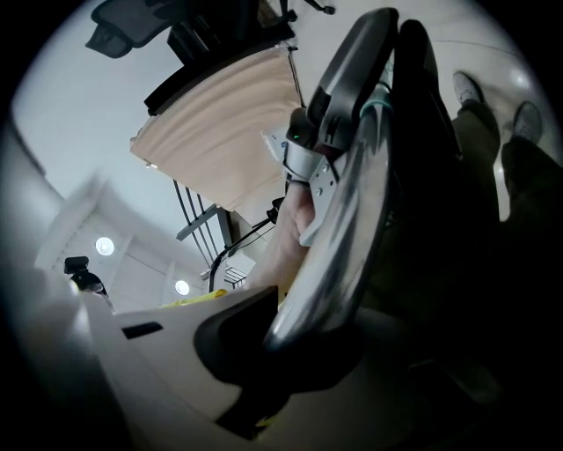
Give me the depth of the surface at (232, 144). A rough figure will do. The camera is 125 cm from the surface at (232, 144).
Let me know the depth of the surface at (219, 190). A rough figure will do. Somewhere near 171 cm.
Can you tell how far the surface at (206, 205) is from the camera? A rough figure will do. Close to 225 cm.
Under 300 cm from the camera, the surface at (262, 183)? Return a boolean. true
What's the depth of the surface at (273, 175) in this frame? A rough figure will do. Maybe 196 cm.
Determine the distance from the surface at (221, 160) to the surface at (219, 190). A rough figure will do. About 47 cm, straight-line.
